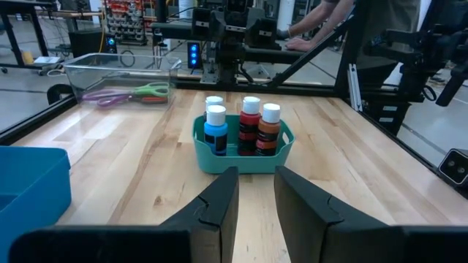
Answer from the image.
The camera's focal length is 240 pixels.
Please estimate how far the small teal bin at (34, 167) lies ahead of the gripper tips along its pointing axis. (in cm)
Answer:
15.4 cm
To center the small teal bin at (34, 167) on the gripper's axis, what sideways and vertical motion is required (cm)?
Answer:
Left 25.4 cm and down 8.0 cm
